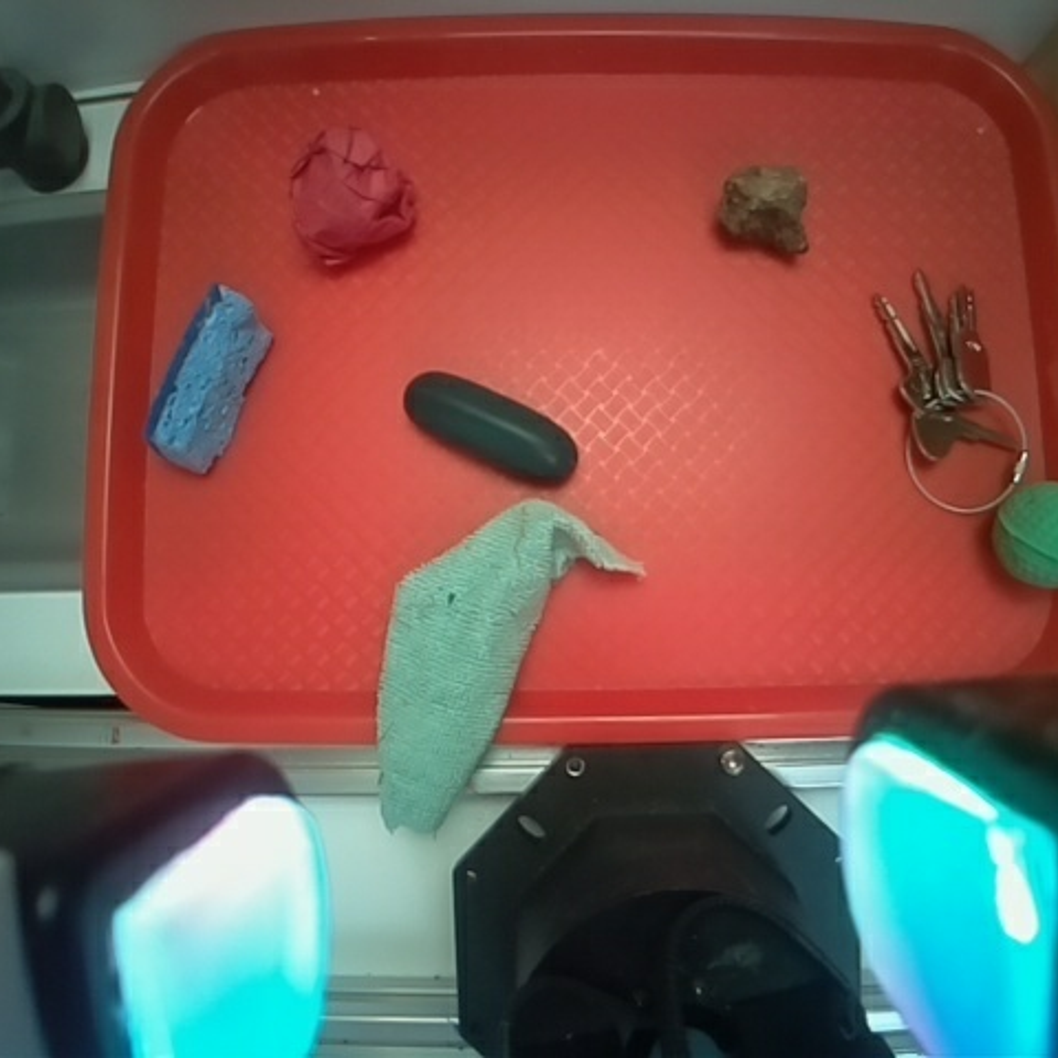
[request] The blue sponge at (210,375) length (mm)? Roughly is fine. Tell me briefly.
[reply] Measured end to end, the blue sponge at (210,375) is approximately 69 millimetres.
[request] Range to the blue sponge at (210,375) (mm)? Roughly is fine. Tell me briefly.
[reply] Seen from the camera, the blue sponge at (210,375) lies at a depth of 270 millimetres.
